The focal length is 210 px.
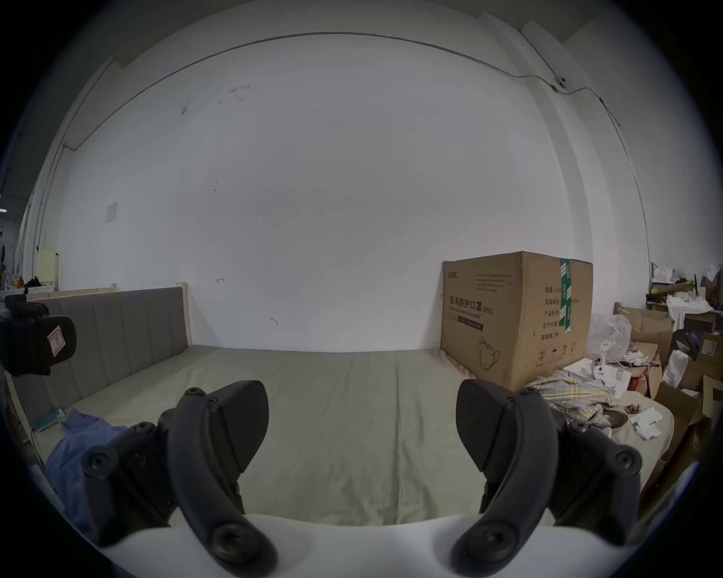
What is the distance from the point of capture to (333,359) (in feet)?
3.27

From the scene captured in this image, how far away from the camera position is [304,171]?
1.04 metres

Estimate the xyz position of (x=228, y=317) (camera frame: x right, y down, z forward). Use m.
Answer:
(-0.746, 0.156, 1.052)

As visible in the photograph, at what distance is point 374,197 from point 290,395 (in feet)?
3.29

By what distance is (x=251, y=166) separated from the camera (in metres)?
1.01

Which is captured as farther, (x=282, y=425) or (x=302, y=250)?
(x=302, y=250)

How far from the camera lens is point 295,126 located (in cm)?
101.6

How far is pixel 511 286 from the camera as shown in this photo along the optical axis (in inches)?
23.50

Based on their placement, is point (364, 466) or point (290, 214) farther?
point (290, 214)

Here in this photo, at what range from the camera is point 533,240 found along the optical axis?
1.13 metres

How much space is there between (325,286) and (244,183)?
771 millimetres

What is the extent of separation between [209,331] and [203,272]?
351 millimetres

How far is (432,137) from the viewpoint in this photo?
106.5 cm

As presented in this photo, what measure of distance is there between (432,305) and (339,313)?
510 mm

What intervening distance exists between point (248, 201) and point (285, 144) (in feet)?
1.33

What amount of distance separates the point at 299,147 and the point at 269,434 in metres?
1.33

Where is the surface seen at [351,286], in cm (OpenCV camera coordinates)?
(-5.2, -1.5, 110.0)

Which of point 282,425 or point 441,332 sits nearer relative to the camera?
point 282,425

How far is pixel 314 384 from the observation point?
0.73 metres

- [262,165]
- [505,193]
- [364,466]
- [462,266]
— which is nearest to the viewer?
[364,466]

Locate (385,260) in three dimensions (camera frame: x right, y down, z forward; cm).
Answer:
(12.4, -15.0, 110.6)

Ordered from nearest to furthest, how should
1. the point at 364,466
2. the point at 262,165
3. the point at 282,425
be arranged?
the point at 364,466 < the point at 282,425 < the point at 262,165

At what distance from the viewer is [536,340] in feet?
1.83
